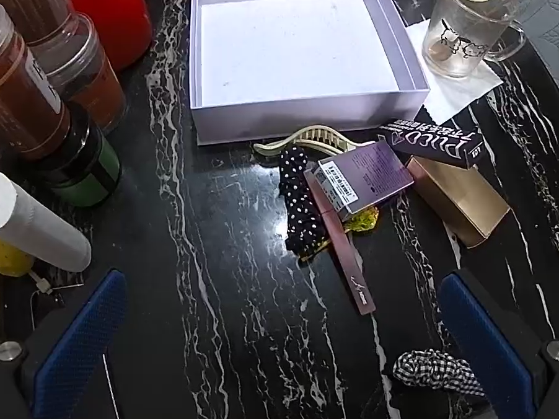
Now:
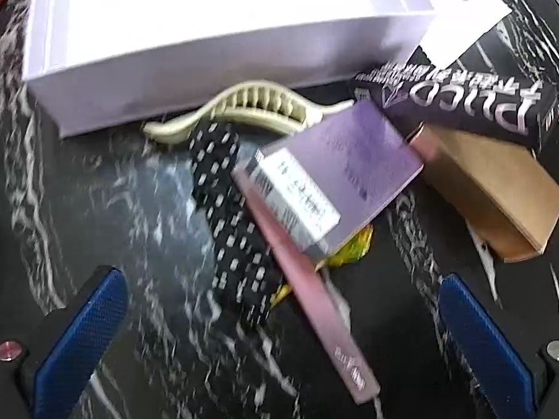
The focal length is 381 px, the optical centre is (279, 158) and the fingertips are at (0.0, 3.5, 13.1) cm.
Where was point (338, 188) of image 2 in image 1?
[359, 184]
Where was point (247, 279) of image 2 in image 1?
[306, 229]
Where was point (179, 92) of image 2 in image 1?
[274, 127]
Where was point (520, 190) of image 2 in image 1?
[472, 198]
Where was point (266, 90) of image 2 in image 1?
[325, 131]
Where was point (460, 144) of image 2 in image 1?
[435, 169]
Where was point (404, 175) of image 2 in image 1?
[401, 184]
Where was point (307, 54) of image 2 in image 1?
[351, 113]
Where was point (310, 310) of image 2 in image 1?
[339, 252]
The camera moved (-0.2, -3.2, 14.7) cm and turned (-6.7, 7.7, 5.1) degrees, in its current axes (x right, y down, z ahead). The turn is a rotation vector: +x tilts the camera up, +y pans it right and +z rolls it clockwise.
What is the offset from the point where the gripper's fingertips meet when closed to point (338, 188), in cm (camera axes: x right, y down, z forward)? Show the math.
In image 1: (359, 184)
Lens distortion: small
With the camera's turn undone = (359, 184) rotated by (6.7, -7.7, -5.1) degrees = (307, 134)
Shift in y = 134 - 188 = -54 px
Pixels from centre = 134 - 158 = -24 px
Depth = (focal length * move down - pixels from centre * move ahead) / shift = (381 * (-3.2) - (-24) * 14.7) / (-54) = (-1219.2 - (-352.8)) / (-54) = -866.4 / (-54) = 16.0 cm
Right of the camera = (x - centre x) * depth / focal length = (338 - 279) * 16.0 / 381 = 2.5 cm
Down from the camera = (y - centre y) * depth / focal length = (188 - 158) * 16.0 / 381 = 1.3 cm
Offset = (right, down, depth) - fingertips = (2.5, 1.3, 16.0) - (0.0, 3.5, 13.1) = (2.5, -2.2, 2.9) cm
Between the fingers? no
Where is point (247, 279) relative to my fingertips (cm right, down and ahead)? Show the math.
In image 1: (306, 229)
Lens distortion: small
With the camera's turn undone = (306, 229) rotated by (6.7, -7.7, -5.1) degrees = (259, 183)
Shift in y = 183 - 279 = -96 px
Pixels from centre = 183 - 158 = 25 px
Depth = (focal length * move down - pixels from centre * move ahead) / shift = (381 * (-3.2) - 25 * 14.7) / (-96) = (-1219.2 - 367.5) / (-96) = -1586.7 / (-96) = 16.5 cm
Right of the camera ≈ -1.4 cm
Down from the camera ≈ 5.5 cm
Offset = (right, down, depth) - fingertips = (-1.4, 5.5, 16.5) - (0.0, 3.5, 13.1) = (-1.4, 2.0, 3.4) cm
Between the fingers? no
